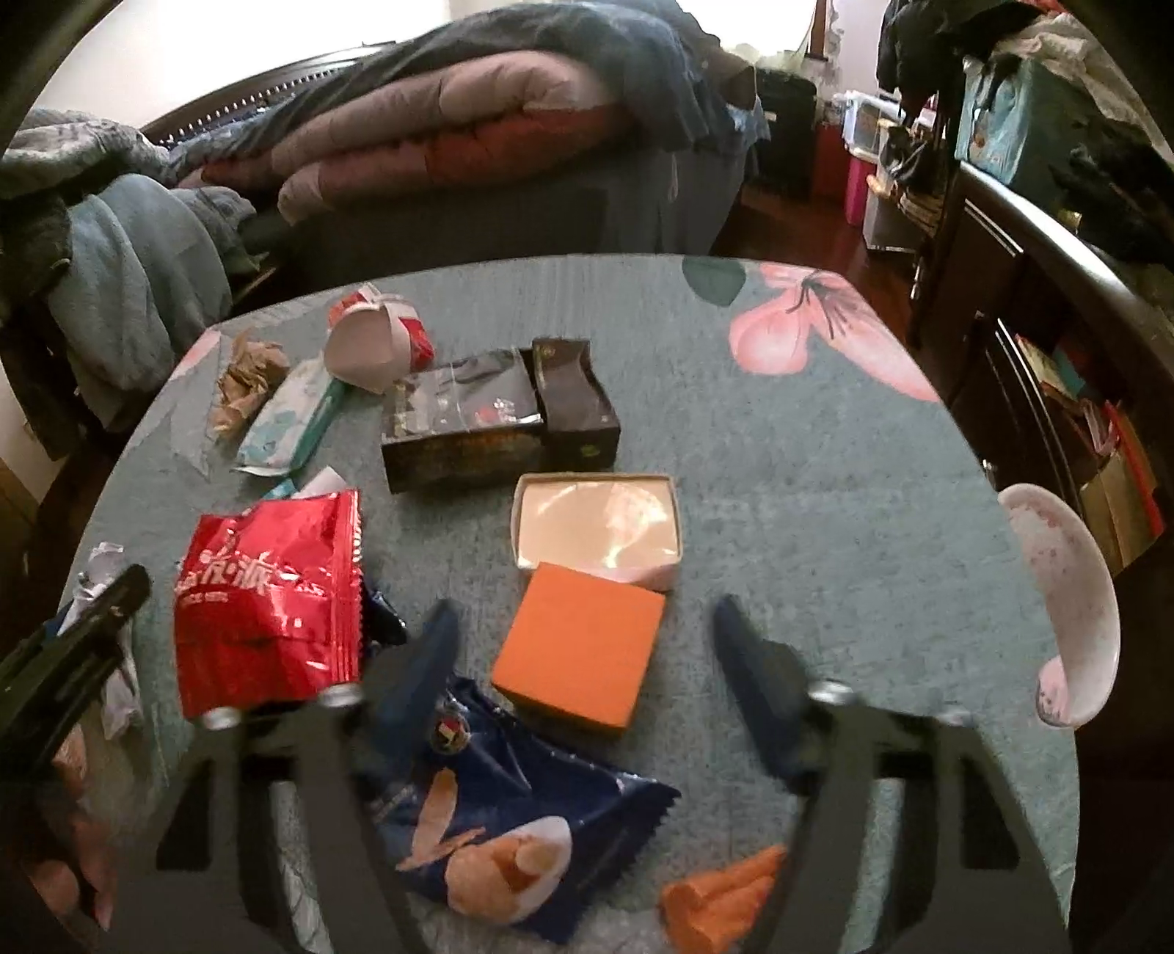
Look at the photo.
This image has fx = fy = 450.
the orange box at x=580, y=641, width
Answer in cm. Round it.
3 cm
Between the orange box at x=580, y=641 and the red snack bag at x=271, y=581, what's the distance, in cm? Round it.
9 cm
